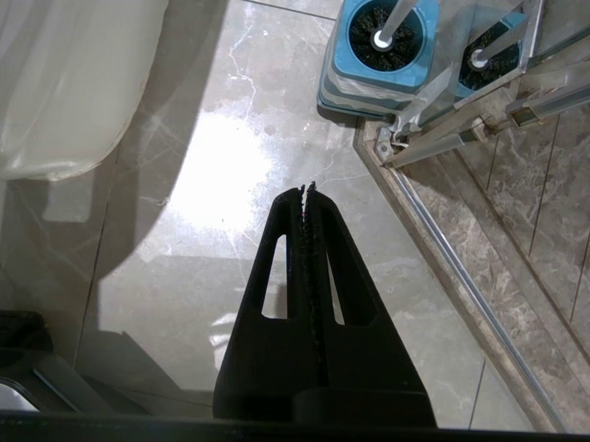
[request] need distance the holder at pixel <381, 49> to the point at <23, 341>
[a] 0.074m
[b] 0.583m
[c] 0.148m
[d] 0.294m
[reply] [b] 0.583m
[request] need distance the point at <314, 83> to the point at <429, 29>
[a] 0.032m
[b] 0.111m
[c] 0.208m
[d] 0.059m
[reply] [c] 0.208m
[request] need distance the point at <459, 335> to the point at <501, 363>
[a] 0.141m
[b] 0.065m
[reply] [b] 0.065m
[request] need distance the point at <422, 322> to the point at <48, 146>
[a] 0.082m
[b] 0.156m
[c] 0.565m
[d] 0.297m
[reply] [c] 0.565m
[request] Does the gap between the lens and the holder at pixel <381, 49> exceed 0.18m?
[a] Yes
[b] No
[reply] [a] Yes
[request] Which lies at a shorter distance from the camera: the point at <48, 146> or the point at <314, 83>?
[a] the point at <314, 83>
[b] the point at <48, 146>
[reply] [b] the point at <48, 146>
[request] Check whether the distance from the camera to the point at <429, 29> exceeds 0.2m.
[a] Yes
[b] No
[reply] [a] Yes
